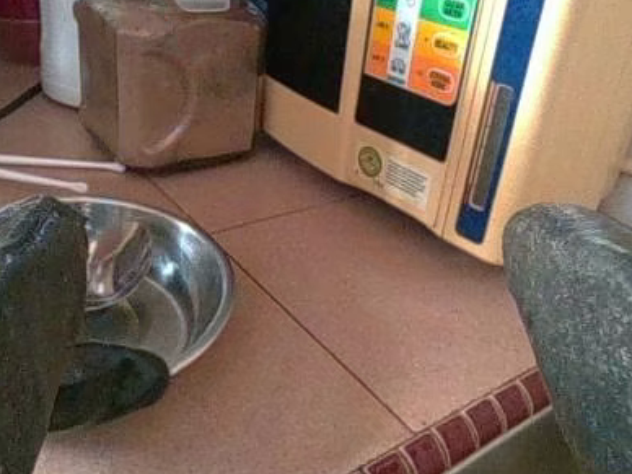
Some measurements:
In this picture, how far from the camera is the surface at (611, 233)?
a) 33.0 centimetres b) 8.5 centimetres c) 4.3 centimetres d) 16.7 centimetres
b
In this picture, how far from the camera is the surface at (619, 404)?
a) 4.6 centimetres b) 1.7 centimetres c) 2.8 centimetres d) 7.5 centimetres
d
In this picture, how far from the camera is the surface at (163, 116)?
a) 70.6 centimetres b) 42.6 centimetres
b
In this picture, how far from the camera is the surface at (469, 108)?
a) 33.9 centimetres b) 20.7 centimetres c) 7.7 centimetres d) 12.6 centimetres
a
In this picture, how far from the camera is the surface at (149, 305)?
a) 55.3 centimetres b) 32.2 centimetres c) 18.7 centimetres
b
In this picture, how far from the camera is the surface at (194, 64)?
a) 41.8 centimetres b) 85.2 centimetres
a
